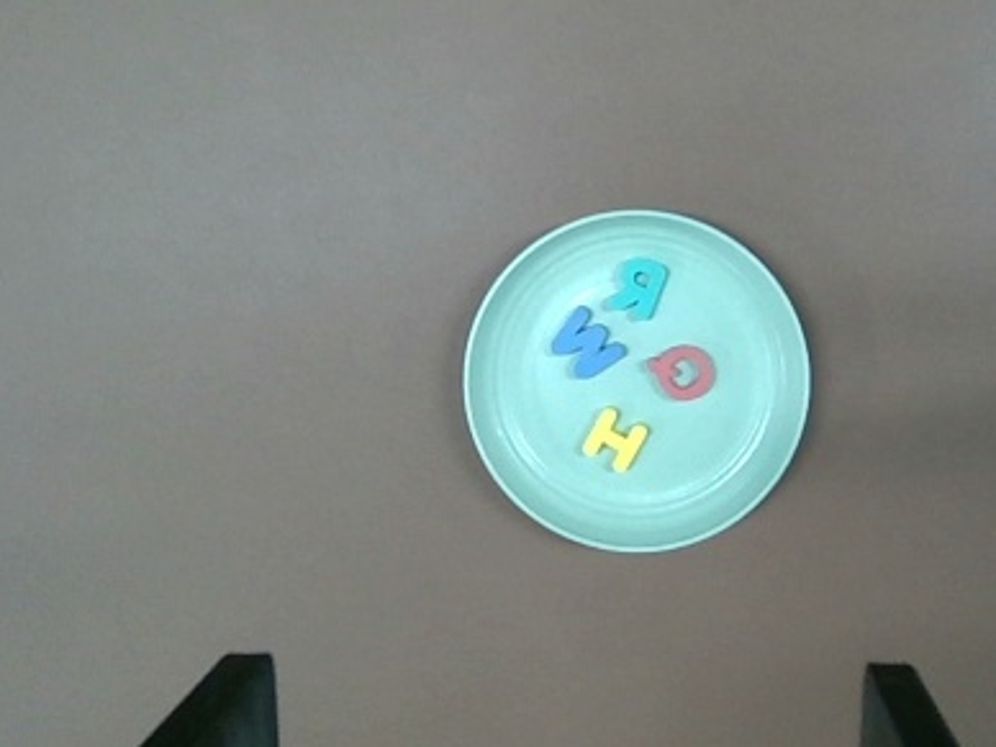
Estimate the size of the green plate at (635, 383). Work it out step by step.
Actual size ≈ 20.0 cm
Edges: (465, 381), (809, 381)
Size in pixels = 809 - 465 = 344 px
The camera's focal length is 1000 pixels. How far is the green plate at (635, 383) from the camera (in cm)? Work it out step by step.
Distance from the camera = focal length * actual size / size in pixels = 1000 * 20.0 / 344 = 58.1 cm
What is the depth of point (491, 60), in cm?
58.3
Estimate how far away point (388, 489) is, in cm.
61.3
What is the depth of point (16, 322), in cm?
60.3
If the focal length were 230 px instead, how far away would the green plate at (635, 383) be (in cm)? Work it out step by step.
Distance from the camera = focal length * actual size / size in pixels = 230 * 20.0 / 344 = 13.4 cm
